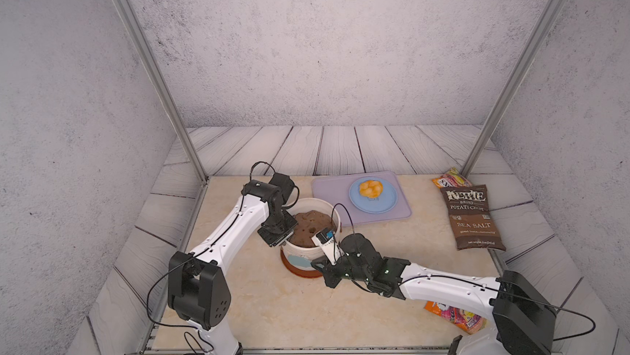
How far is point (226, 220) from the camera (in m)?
0.54
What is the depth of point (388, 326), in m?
0.83
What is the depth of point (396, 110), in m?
1.03
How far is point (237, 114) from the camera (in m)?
1.04
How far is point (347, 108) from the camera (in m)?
1.03
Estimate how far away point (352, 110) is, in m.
1.03
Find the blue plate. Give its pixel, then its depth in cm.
(369, 194), 113.2 cm
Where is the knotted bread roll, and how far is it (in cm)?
(370, 188), 113.8 cm
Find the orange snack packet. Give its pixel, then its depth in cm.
(452, 179), 117.3 cm
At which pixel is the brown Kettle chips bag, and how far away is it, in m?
(472, 227), 1.028 m
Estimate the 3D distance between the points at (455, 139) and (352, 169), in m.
0.44
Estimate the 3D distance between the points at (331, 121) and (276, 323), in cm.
73.3
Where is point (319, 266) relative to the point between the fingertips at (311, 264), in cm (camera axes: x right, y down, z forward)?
2.2, 0.4, -1.1
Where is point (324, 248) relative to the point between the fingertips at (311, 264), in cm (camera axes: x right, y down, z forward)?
3.6, -6.1, -8.2
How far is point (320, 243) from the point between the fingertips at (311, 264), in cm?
11.3
